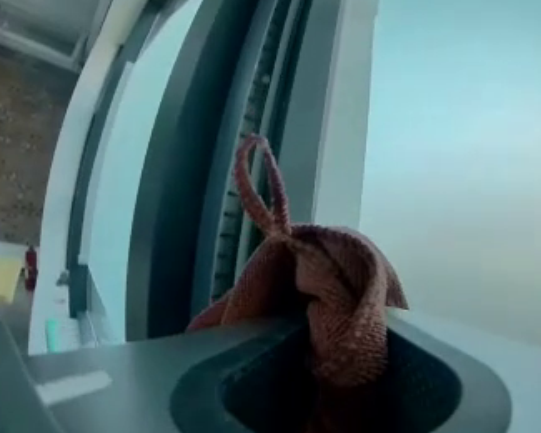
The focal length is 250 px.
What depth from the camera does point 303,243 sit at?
0.309 feet

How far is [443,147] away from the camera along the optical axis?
0.473 ft

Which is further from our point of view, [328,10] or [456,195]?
[328,10]

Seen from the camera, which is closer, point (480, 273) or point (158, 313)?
point (480, 273)

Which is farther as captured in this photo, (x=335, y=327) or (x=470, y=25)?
(x=470, y=25)

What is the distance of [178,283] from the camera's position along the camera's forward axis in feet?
0.655

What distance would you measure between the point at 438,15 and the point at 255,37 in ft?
0.543

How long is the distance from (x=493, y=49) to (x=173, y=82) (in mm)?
281

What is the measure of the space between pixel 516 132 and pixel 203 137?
0.756ft

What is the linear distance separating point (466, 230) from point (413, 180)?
53 mm

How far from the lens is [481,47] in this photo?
0.391ft

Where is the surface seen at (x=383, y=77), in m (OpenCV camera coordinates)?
(0.094, -0.124, 0.185)

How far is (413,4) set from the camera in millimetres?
163

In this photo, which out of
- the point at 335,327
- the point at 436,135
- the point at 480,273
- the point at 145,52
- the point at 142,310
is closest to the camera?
the point at 335,327

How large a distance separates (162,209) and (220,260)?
59 millimetres

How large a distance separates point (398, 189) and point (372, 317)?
124mm

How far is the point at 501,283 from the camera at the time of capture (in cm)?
11.1

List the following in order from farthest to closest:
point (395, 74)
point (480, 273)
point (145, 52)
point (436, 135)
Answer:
1. point (145, 52)
2. point (395, 74)
3. point (436, 135)
4. point (480, 273)

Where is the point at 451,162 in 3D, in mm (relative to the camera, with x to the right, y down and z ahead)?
(123, -36, 139)

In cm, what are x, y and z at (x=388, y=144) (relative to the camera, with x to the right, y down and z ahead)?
(9.2, -5.7, 17.8)

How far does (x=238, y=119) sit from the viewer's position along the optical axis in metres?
0.183

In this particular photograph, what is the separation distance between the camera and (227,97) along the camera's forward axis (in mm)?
200

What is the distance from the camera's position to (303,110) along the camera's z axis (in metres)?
0.206
